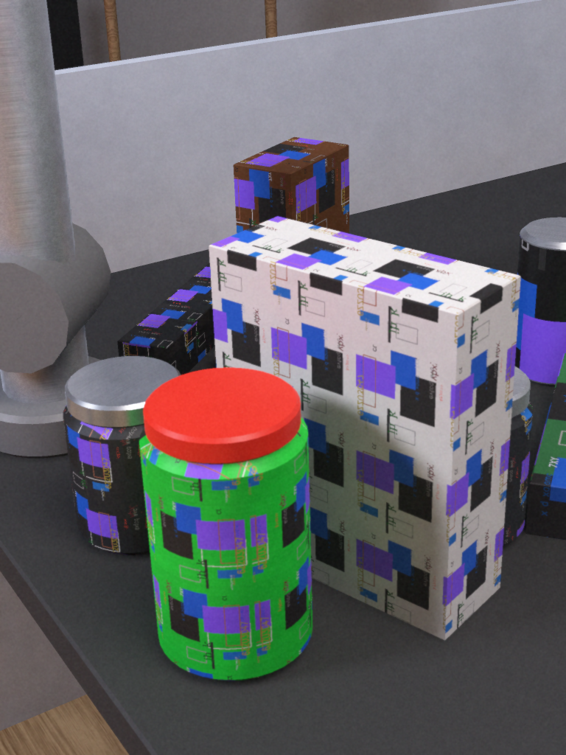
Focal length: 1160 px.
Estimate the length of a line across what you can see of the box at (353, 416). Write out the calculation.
Physical size ≈ 21.1 cm
Opposite edges: (342, 592), (366, 238)
Size in the image = √((366 − 342)² + (592 − 238)²) = 355 px
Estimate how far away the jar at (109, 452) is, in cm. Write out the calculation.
Physical size ≈ 12.2 cm
Opposite edges: (94, 545), (126, 356)
Size in the image = √((126 − 94)² + (545 − 356)²) = 192 px
Distance from the camera = focal length × physical size / size in the image = 1160 × 12.2 / 192 = 73.7 cm
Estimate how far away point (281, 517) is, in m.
0.593
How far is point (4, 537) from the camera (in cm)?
76.5
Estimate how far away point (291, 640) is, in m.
0.632
